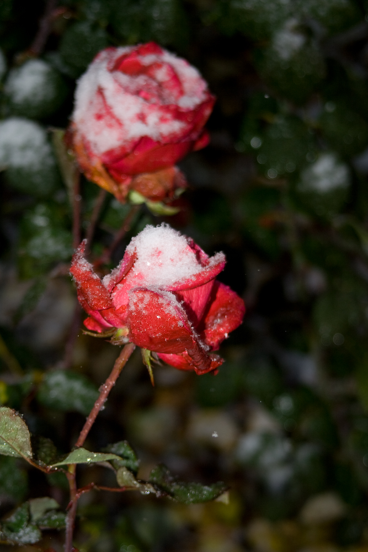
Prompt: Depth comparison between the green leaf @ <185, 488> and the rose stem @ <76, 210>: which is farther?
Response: the rose stem

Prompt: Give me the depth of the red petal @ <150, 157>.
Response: 27.9 cm

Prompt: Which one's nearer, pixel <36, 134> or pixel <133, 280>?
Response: pixel <133, 280>

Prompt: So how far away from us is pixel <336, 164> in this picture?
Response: 40.5 cm

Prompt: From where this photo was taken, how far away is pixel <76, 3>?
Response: 35.7 cm

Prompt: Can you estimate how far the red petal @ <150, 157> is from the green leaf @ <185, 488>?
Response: 14.2 cm

